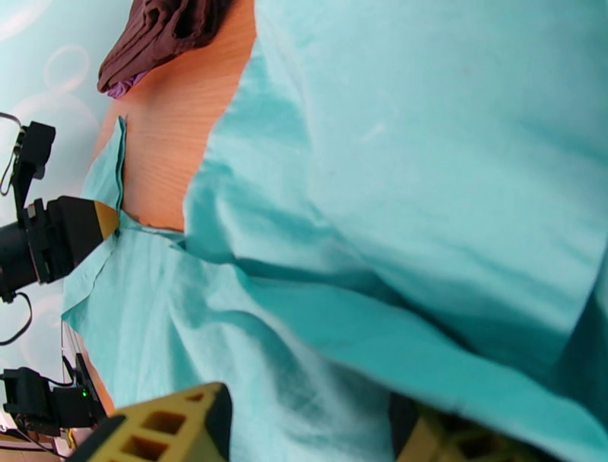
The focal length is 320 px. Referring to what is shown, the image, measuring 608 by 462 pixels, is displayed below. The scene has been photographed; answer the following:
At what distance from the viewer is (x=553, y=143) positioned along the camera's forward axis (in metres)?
0.070

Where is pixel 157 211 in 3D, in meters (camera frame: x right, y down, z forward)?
(-0.117, -0.020, 0.218)

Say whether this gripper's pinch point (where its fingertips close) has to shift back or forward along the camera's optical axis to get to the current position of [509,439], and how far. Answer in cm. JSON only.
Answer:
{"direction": "back", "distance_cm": 4.0}

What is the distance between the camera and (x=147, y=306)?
0.680 feet

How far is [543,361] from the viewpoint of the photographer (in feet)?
0.226

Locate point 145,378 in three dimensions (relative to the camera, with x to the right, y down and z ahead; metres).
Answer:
(-0.129, 0.107, 0.200)

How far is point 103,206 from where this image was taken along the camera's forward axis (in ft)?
0.752

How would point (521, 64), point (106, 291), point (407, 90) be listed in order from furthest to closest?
point (106, 291)
point (407, 90)
point (521, 64)

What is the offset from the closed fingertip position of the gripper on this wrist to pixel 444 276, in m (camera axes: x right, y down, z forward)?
(0.038, -0.037, 0.002)

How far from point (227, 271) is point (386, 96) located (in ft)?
0.363

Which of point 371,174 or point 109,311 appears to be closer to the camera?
point 371,174

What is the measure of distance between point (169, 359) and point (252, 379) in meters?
0.075

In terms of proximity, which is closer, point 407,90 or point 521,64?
point 521,64

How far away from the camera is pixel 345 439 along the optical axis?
10.6 centimetres

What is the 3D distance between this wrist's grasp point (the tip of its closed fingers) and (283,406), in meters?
0.040

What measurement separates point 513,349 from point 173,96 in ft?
0.964

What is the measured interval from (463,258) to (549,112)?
56mm

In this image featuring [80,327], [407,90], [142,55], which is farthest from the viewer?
[80,327]

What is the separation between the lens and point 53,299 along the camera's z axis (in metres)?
0.499

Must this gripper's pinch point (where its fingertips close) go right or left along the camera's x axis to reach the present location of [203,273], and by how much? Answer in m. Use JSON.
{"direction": "left", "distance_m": 0.063}

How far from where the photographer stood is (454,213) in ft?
0.301

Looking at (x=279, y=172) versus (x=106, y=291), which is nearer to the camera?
(x=279, y=172)

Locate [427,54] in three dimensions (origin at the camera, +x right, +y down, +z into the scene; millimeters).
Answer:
(44, -71, 102)

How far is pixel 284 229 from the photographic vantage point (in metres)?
0.143

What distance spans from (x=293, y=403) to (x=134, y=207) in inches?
8.86

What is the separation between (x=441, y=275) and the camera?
0.093 m

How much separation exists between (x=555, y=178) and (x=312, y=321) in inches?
3.81
